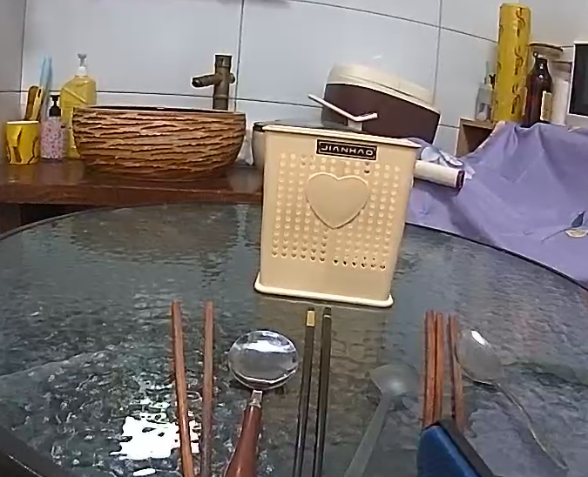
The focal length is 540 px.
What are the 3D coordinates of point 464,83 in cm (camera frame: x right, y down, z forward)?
(54.9, -48.5, 158.2)

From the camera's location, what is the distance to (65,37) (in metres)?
1.289

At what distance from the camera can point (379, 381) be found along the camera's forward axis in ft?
1.175

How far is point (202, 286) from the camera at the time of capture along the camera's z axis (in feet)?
1.690

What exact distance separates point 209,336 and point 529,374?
26.3 cm

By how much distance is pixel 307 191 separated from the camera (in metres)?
0.484

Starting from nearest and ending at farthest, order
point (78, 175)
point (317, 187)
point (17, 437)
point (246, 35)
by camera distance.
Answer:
point (17, 437) < point (317, 187) < point (78, 175) < point (246, 35)

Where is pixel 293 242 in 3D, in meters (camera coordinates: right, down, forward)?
(-0.001, 0.004, 0.501)

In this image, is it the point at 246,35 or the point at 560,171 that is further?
the point at 246,35

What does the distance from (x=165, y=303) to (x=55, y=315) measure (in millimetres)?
101

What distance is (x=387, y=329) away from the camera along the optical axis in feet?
1.519

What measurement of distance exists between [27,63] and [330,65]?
84.9cm

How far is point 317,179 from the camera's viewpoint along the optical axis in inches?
18.93

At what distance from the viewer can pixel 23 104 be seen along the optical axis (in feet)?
4.289

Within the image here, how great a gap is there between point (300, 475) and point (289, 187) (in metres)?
0.283

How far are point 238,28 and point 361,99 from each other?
41.2cm

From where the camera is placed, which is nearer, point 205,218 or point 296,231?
point 296,231

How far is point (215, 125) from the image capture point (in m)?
1.057

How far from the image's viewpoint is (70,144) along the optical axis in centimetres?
123.8

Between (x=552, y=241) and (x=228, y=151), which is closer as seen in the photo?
(x=552, y=241)

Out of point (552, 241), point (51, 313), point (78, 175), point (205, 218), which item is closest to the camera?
point (51, 313)

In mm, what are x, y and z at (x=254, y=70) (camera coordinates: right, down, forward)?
(-98, -466, 1434)

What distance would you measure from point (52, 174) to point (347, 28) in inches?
36.06
